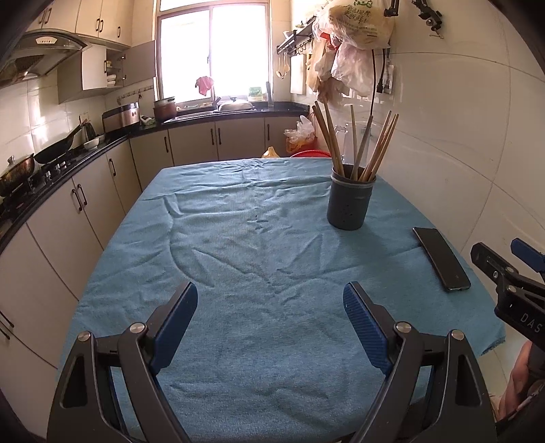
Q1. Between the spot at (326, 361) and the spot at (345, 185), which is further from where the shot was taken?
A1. The spot at (345, 185).

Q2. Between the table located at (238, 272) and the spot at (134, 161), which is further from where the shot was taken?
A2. The spot at (134, 161).

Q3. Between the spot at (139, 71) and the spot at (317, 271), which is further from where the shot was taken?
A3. The spot at (139, 71).

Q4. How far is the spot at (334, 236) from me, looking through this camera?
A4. 357 mm.

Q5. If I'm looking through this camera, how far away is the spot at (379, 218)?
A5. 403 mm.

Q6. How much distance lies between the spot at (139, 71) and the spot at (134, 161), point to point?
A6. 1006 mm.

